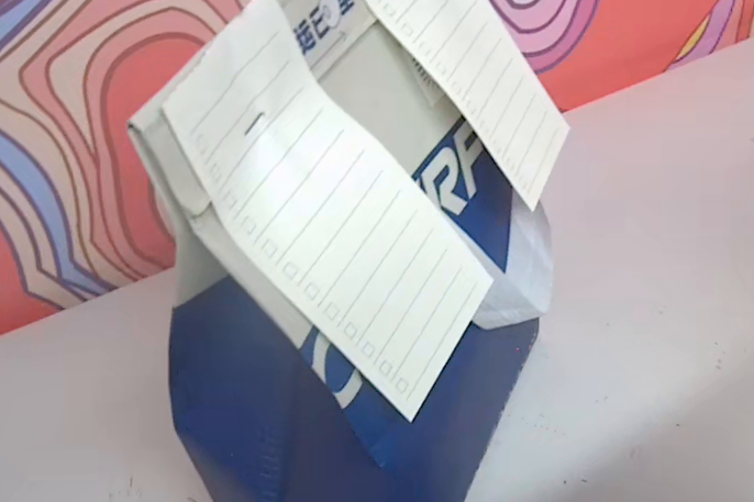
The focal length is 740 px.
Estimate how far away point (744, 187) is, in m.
0.61
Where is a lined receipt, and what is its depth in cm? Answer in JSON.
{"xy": [320, 204], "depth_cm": 26.2}
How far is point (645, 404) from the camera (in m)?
0.46
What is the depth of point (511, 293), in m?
0.34
